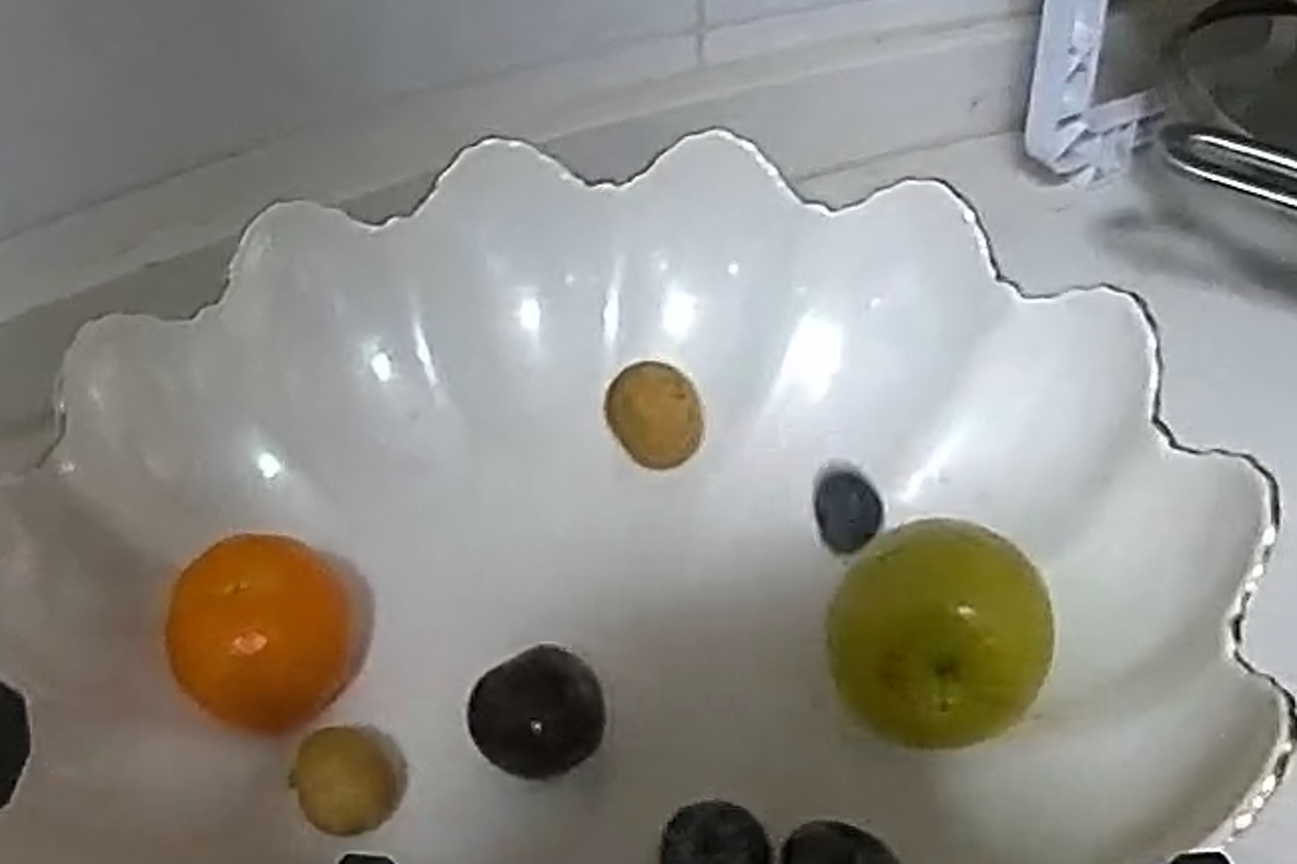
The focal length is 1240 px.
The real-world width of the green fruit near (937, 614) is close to five centimetres.
